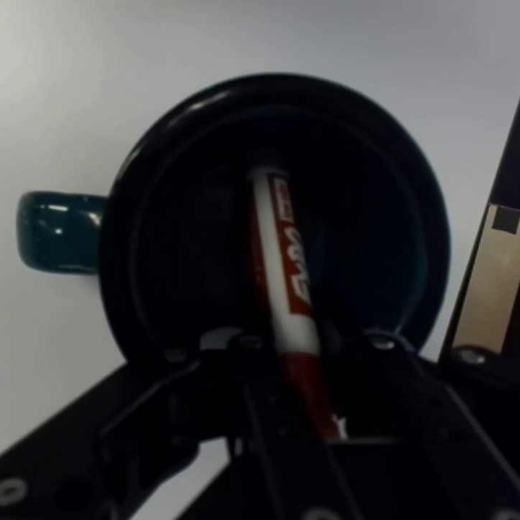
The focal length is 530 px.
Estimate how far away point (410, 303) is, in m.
0.158
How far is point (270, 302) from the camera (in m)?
0.150
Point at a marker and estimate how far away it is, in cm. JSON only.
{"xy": [274, 246], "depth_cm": 15.9}
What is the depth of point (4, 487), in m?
0.082
